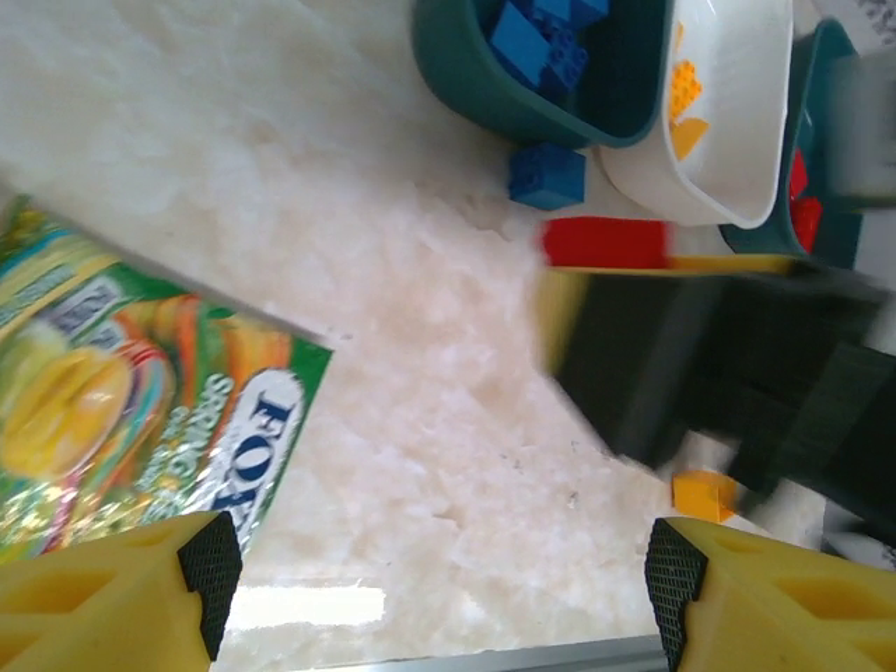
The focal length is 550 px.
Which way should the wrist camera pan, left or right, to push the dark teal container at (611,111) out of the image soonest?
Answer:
left
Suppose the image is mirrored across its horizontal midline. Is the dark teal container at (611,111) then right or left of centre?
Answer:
right
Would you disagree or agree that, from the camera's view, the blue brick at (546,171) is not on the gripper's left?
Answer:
agree
